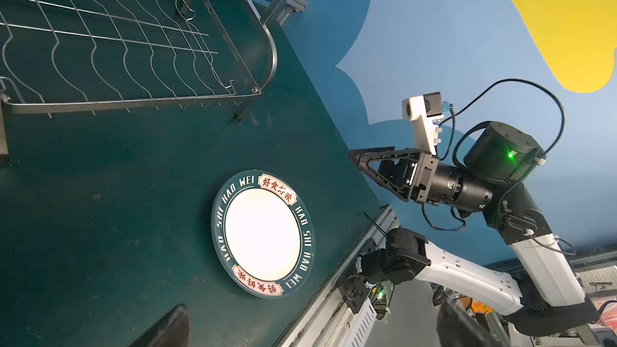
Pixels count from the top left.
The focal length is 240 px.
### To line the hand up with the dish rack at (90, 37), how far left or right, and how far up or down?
left by 30.2 cm; up by 9.2 cm

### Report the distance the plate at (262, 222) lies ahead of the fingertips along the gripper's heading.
approximately 26.7 cm

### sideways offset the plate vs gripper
left by 8.2 cm

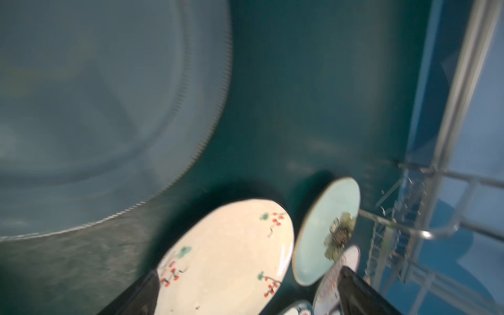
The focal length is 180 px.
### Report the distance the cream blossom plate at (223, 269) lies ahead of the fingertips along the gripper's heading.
approximately 8.4 cm

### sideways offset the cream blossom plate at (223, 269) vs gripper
left by 2.9 cm

